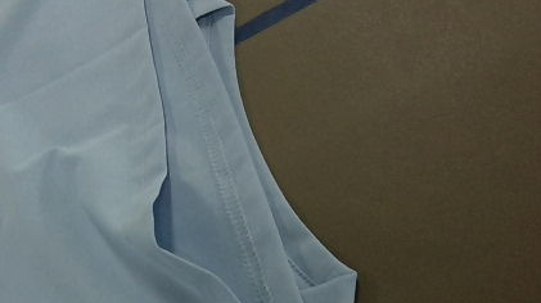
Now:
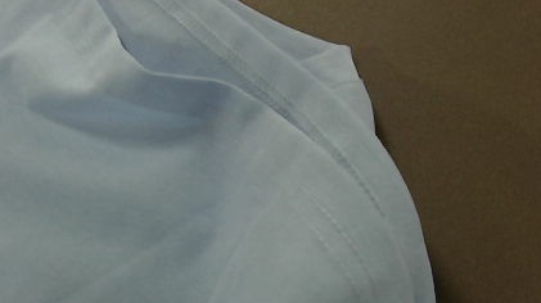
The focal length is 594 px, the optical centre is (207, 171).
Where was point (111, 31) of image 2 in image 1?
[162, 171]
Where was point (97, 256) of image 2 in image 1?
out of view
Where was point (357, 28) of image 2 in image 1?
[364, 275]
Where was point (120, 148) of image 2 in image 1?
[130, 281]
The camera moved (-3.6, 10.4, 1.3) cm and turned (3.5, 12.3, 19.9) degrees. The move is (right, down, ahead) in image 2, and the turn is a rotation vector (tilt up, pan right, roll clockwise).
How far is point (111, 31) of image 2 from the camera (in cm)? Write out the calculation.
Same point in image 1: (162, 171)
Lens distortion: small
With the camera's turn undone = (162, 171) rotated by (-3.5, -12.3, -19.9) degrees = (41, 246)
Disparity in y = 246 - 31 = 215 px
Pixels from centre = 246 - 171 = 75 px
Depth = (focal length * move down - pixels from centre * move ahead) / disparity = (594 * 10.4 - 75 * 1.3) / 215 = (6177.6 - 97.5) / 215 = 6080.1 / 215 = 28.3 cm
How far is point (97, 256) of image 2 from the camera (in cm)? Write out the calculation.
Same point in image 1: out of view, so can't triangulate
Estimated depth: about 25.7 cm
